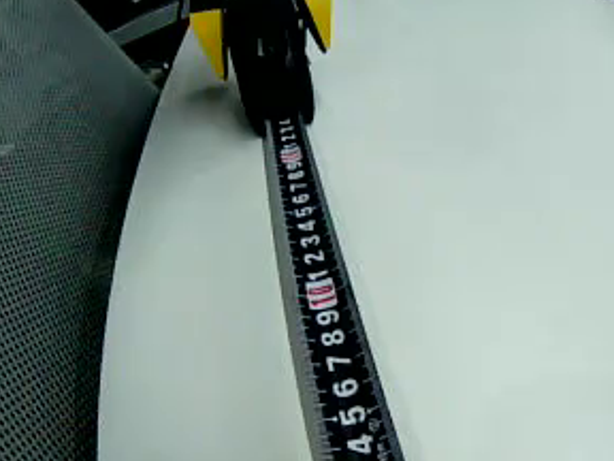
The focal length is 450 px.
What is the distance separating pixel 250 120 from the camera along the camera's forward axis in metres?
0.289

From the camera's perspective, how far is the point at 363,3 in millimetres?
482

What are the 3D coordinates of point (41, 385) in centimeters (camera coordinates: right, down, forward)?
(-12.4, 6.1, 17.2)

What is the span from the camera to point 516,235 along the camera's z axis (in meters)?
0.187

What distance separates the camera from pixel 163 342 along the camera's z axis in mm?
186

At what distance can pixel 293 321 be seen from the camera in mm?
174

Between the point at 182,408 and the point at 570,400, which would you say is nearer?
the point at 570,400

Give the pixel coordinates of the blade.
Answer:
[320, 306]

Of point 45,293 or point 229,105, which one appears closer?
point 45,293

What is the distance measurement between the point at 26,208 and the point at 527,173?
27.1cm

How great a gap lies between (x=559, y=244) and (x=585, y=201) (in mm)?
37

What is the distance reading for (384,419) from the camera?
12.8 centimetres

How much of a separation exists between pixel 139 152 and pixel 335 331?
0.259m

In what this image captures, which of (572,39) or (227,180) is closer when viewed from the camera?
(227,180)

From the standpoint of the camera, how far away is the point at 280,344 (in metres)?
0.172

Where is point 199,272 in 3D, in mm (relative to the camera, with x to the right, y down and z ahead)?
(-51, 18, 212)

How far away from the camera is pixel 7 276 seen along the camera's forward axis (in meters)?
0.186

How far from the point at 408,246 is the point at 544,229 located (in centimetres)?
6.4
